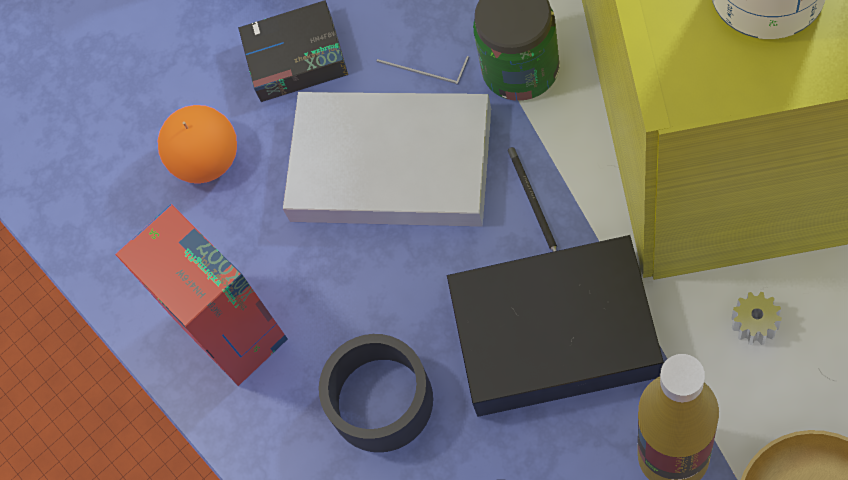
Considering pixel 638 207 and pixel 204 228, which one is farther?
pixel 204 228

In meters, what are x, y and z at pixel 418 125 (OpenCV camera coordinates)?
(-0.005, -0.106, 1.302)

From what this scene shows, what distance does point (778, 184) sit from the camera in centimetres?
109.2

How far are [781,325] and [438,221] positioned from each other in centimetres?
31.7

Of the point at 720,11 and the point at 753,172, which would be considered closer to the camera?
the point at 720,11

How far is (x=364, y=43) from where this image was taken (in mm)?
1380

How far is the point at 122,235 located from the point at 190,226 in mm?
215

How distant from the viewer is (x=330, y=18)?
53.61 inches

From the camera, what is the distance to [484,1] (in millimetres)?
1260

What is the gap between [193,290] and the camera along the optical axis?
1.12 m

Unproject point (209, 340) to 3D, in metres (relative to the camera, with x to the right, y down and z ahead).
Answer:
(-0.177, 0.083, 1.157)

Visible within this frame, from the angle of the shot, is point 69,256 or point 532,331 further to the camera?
point 69,256

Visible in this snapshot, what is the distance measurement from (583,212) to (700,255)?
0.404ft

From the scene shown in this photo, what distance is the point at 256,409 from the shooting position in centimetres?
125.0

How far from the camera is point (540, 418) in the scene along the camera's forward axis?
121.2 cm

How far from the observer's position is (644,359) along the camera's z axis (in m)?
1.18

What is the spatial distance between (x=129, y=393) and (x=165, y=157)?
1007 mm
